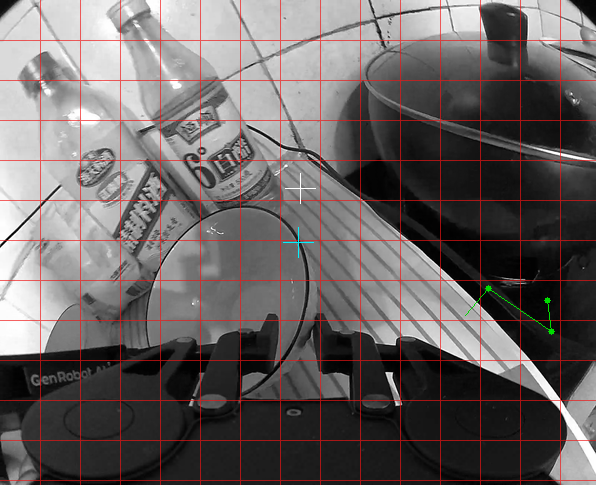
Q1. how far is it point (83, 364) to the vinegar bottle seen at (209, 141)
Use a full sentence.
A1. In the real scene, point (83, 364) and the vinegar bottle seen at (209, 141) are separated by 6.9 in, point to point.

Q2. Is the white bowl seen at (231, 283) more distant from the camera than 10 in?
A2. no

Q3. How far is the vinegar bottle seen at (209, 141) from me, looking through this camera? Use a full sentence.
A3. The depth of the vinegar bottle seen at (209, 141) is 7.6 in.

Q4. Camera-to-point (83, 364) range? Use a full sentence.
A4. The distance from the camera to point (83, 364) is 2.9 in.

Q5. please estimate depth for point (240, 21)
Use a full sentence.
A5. The estimated depth of point (240, 21) from the camera is 7.3 in.

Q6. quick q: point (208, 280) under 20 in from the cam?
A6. yes

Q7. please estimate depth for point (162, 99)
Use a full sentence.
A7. The photo places point (162, 99) at a depth of 6.6 in.

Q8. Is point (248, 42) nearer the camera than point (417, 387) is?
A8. no

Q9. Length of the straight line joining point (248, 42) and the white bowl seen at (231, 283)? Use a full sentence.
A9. From point (248, 42) to the white bowl seen at (231, 283) it is 8.8 in.

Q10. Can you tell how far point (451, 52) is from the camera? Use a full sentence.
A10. The distance from the camera to point (451, 52) comes out to 5.9 in.

